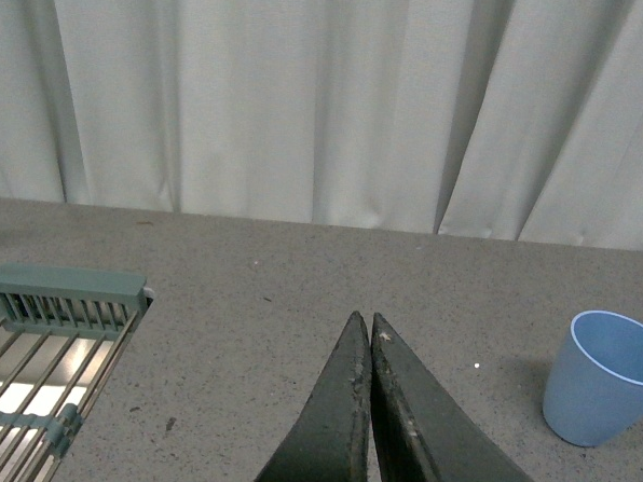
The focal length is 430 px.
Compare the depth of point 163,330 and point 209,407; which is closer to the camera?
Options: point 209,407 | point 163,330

point 209,407

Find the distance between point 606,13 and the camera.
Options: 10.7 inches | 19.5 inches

19.5 inches

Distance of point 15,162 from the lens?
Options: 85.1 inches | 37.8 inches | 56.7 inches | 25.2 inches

25.2 inches

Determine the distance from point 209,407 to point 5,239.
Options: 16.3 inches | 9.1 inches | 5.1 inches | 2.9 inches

16.3 inches

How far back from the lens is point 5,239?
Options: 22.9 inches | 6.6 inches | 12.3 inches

22.9 inches

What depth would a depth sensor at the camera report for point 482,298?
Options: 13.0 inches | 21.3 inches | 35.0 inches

21.3 inches

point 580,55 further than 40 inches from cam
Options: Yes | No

No

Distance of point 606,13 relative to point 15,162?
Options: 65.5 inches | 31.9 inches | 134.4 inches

31.9 inches

